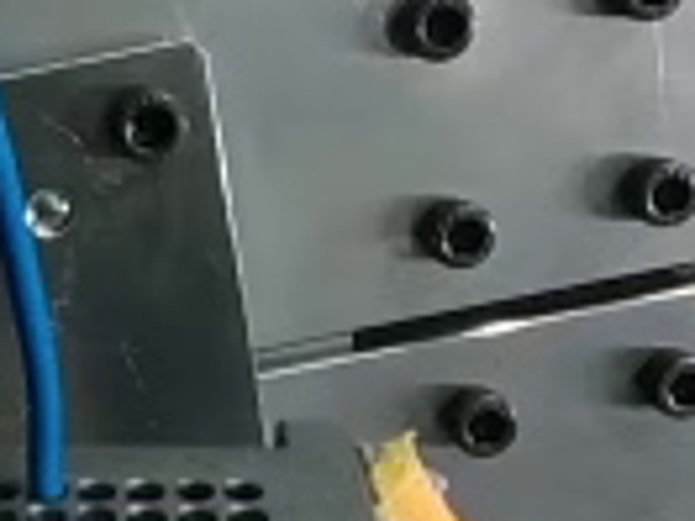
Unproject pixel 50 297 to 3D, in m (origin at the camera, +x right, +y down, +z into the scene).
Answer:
(-0.041, 0.005, 0.218)

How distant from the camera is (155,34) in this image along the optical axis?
218 mm

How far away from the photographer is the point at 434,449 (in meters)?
0.24

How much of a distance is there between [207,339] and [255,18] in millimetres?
45

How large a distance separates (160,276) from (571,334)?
64 mm

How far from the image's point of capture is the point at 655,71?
0.24 metres

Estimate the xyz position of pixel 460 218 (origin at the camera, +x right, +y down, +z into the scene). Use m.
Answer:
(0.016, -0.006, 0.233)

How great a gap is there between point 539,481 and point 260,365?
4.8cm

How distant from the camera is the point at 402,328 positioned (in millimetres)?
242

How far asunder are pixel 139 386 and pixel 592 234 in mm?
70

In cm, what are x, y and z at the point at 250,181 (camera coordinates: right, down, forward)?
(-1.4, -1.1, 22.7)

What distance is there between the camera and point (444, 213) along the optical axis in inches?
9.17

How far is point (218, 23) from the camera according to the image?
0.721 feet

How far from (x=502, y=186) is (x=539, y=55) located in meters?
0.02

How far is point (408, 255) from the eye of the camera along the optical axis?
23.6cm

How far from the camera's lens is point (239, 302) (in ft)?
0.74

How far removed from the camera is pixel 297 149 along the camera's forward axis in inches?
8.95
